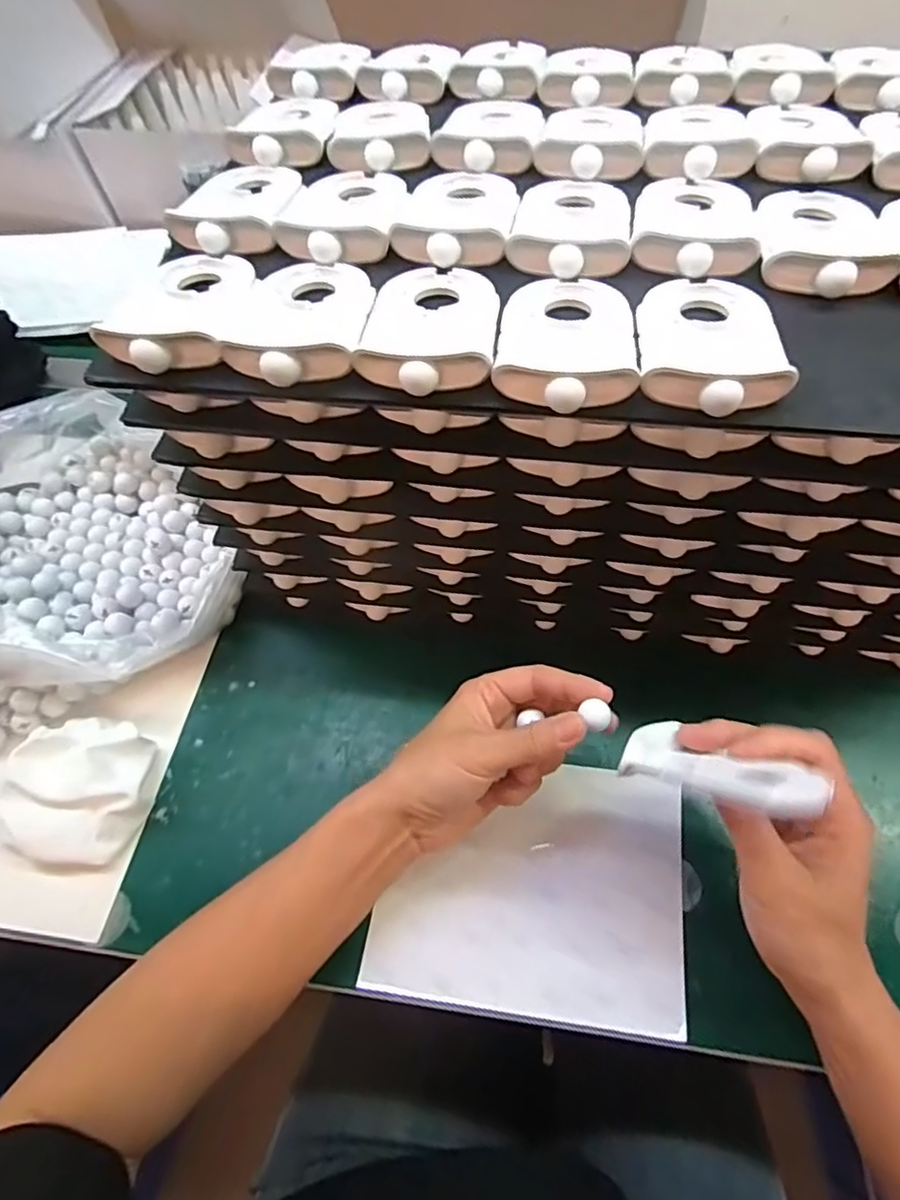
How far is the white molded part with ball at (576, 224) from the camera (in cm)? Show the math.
Endpoints: (509, 232), (631, 232)
True span ≈ 6.0 cm
Span in pixels = 631 − 509 = 122 px
Focal length ≈ 620 px
Distance = focal length × true span / span in pixels = 620 × 6.0 / 122 = 30.5 cm
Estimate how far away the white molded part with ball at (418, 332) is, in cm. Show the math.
Endpoints: (362, 334), (496, 334)
True span ≈ 5.9 cm
Span in pixels = 496 − 362 = 134 px
Distance = focal length × true span / span in pixels = 620 × 5.9 / 134 = 27.3 cm
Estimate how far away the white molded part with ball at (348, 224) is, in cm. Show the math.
Endpoints: (277, 217), (396, 217)
True span ≈ 6.2 cm
Span in pixels = 396 − 277 = 119 px
Distance = focal length × true span / span in pixels = 620 × 6.2 / 119 = 32.3 cm
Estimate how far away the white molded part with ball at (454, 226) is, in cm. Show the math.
Endpoints: (394, 223), (512, 223)
True span ≈ 6.1 cm
Span in pixels = 512 − 394 = 118 px
Distance = focal length × true span / span in pixels = 620 × 6.1 / 118 = 32.1 cm
